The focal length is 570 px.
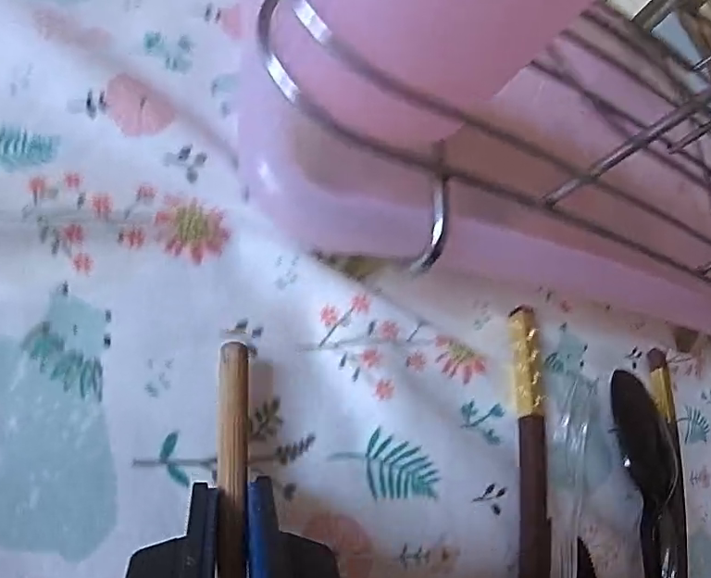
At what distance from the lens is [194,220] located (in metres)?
0.149

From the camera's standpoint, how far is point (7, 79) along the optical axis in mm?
135

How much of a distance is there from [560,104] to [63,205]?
0.207 meters

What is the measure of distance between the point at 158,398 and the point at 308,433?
0.127 feet

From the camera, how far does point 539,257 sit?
0.538ft

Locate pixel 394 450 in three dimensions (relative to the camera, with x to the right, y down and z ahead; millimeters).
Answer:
(11, 43, 149)

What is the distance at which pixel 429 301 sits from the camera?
17.4cm

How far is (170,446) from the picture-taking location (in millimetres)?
123

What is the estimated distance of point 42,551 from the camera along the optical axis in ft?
0.325

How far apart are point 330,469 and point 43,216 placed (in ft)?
0.321

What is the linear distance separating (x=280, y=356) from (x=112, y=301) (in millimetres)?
45

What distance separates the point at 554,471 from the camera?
0.172 m

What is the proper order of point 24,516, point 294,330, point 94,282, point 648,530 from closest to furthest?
point 24,516 → point 94,282 → point 294,330 → point 648,530

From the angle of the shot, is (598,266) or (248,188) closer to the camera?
(248,188)

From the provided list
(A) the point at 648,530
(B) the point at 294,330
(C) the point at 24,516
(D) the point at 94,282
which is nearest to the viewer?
(C) the point at 24,516

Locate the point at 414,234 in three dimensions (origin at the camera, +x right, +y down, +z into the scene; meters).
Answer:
(0.015, -0.014, 0.143)

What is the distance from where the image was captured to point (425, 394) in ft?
0.521

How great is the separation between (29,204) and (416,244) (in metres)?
0.099

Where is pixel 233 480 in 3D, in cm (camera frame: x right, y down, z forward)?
(-2.6, 4.2, 11.7)

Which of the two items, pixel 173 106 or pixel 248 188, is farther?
pixel 173 106

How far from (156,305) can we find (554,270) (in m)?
0.116

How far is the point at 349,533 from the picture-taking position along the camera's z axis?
0.442ft

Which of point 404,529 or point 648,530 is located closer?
point 404,529
